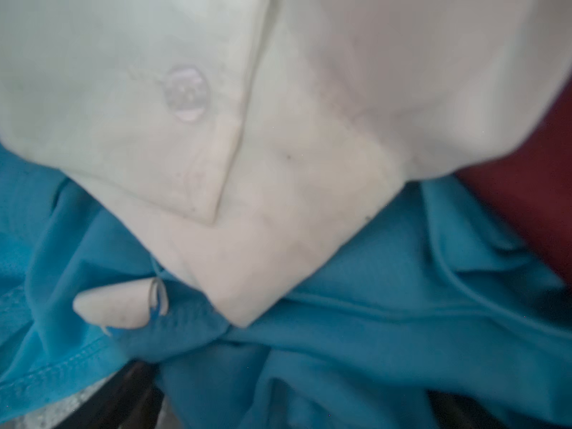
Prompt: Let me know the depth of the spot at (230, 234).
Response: Estimated at 6.1 cm.

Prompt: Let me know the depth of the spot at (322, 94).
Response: Estimated at 5.1 cm.

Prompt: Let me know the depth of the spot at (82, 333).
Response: Estimated at 8.3 cm.

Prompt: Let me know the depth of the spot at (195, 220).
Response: Estimated at 6.1 cm.

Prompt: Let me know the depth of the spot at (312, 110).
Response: Estimated at 5.2 cm.

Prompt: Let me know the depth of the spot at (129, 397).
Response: Estimated at 6.8 cm.

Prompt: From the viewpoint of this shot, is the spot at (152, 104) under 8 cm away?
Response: Yes.

